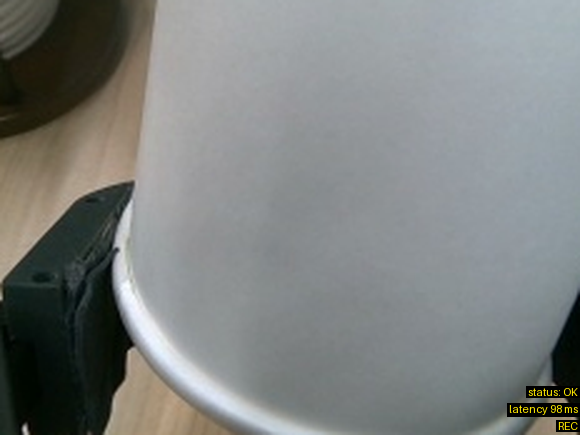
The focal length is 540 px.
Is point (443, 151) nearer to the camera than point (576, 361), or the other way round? That would be point (443, 151).
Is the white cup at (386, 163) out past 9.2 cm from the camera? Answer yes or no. no
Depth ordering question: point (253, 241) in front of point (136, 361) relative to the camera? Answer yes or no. yes
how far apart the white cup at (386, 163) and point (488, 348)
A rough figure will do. It comes to 3 cm.
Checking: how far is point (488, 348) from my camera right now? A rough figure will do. Maybe 7 cm.
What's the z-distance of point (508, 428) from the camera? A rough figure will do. 8 cm from the camera.
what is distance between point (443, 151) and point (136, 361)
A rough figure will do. Around 14 cm.
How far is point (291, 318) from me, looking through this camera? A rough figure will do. Approximately 6 cm.
